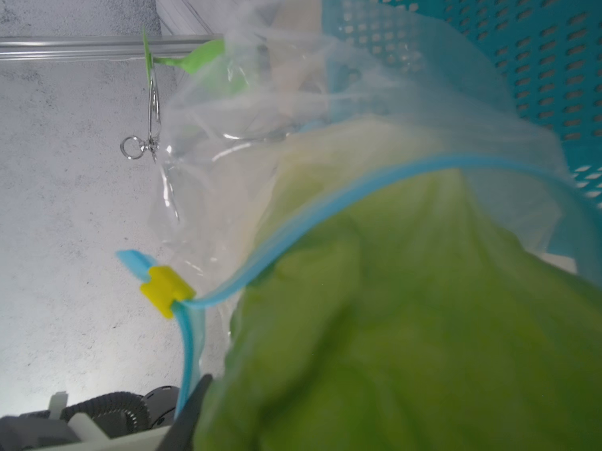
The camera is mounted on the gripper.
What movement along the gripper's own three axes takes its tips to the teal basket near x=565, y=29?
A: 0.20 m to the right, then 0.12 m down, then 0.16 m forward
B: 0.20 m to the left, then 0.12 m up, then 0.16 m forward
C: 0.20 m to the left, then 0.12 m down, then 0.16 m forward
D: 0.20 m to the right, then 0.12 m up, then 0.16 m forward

D: 0.20 m to the right, then 0.12 m up, then 0.16 m forward

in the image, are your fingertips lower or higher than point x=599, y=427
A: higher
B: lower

A: higher

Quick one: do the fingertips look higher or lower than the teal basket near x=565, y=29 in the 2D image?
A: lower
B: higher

A: lower

